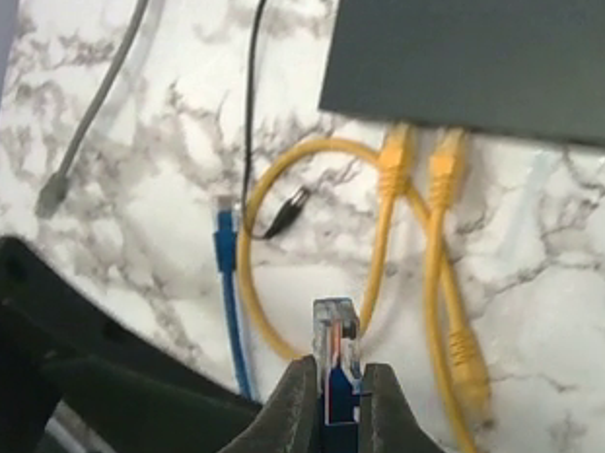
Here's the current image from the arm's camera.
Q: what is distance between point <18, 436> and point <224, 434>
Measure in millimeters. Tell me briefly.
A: About 58 mm apart.
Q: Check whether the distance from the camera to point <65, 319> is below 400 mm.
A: yes
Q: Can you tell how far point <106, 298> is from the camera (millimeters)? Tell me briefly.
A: The depth is 532 mm.
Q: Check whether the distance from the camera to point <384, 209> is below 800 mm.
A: yes
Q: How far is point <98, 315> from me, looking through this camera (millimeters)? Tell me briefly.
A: 235 mm from the camera.
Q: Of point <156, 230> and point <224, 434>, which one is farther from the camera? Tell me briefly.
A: That would be point <156, 230>.
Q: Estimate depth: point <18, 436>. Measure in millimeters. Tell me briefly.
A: About 221 mm.
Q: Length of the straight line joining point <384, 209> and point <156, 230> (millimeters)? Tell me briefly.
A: About 203 mm.
